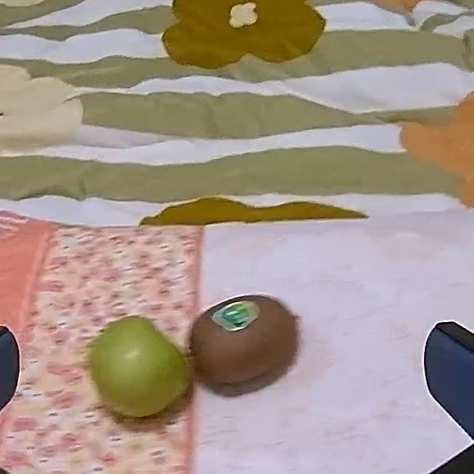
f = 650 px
Input: In the picture, would the green apple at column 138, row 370 be moved right or left to get to the brown kiwi?
Options: left | right
Output: right
Input: Does the brown kiwi measure less than 25 millimetres in width?
Options: No | Yes
Output: No
Input: Is the 70 millimetres finger gap too small to fit the green apple?
Options: Yes | No
Output: No
